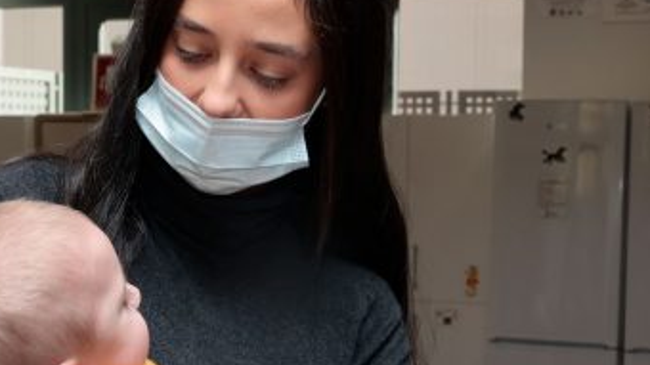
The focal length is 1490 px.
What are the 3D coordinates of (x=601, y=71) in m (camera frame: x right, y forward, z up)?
(1.30, 7.15, 0.52)

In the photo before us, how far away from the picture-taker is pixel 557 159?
6.64 m

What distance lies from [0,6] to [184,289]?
23.8ft

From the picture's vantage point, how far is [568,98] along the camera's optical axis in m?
7.16

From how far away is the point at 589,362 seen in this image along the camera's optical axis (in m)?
6.64

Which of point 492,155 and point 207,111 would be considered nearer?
point 207,111

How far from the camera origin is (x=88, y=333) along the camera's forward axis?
1.19 metres

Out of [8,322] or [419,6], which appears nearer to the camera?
[8,322]

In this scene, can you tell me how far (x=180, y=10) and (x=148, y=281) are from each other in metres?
0.25

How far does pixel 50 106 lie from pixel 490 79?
2513mm

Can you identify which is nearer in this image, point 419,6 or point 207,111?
point 207,111

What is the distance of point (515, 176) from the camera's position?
6.70 m

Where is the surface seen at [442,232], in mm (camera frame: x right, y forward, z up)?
(545, 6980, -232)

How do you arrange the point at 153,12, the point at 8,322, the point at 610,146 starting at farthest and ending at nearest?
the point at 610,146
the point at 153,12
the point at 8,322

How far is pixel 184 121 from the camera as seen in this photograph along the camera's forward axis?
1371mm

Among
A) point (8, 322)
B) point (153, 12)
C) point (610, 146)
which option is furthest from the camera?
point (610, 146)

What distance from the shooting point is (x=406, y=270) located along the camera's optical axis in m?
1.52

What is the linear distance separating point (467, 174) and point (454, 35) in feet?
3.15

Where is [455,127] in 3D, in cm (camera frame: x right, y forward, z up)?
(60, 692, 25)

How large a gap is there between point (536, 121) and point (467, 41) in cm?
101

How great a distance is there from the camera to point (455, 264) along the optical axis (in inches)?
274

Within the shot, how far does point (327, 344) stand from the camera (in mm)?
1392

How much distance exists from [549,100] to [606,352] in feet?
3.82
